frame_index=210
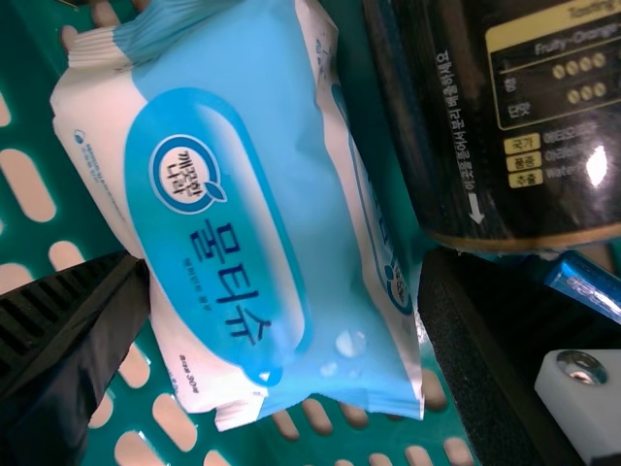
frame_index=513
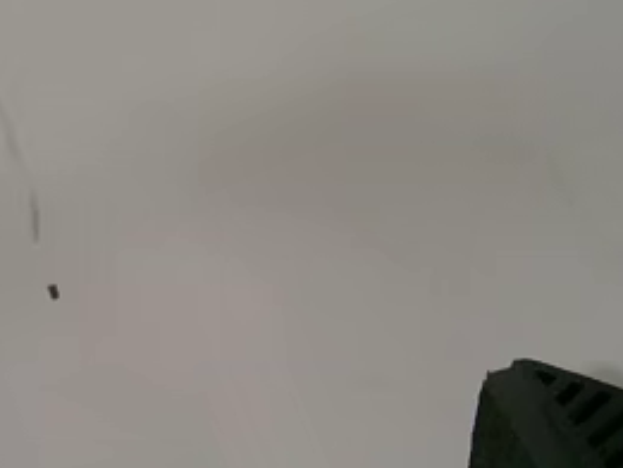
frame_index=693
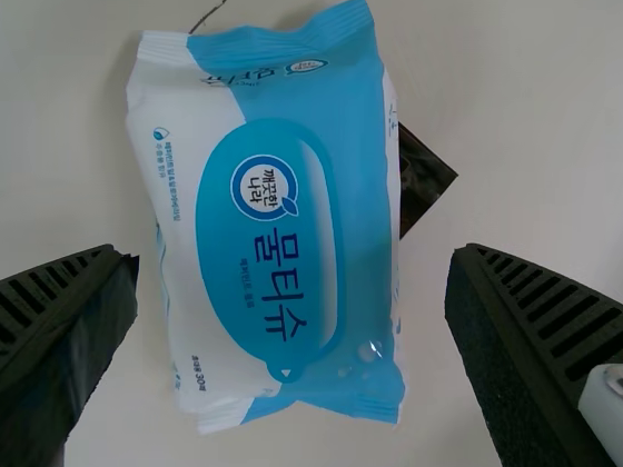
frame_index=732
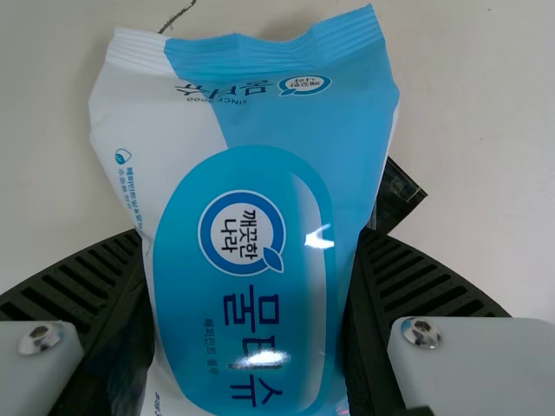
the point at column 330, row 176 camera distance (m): 0.083
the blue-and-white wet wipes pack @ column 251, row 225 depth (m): 0.081
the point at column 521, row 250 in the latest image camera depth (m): 0.135
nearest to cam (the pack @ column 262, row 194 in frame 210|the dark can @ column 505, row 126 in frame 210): dark can
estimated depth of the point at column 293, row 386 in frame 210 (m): 0.114
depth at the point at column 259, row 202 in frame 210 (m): 0.093
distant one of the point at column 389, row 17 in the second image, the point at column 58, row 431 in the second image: point at column 389, row 17 in the second image
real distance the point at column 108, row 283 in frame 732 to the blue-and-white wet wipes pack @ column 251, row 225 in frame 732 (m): 0.042
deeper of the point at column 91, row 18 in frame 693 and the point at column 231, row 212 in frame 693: point at column 91, row 18 in frame 693
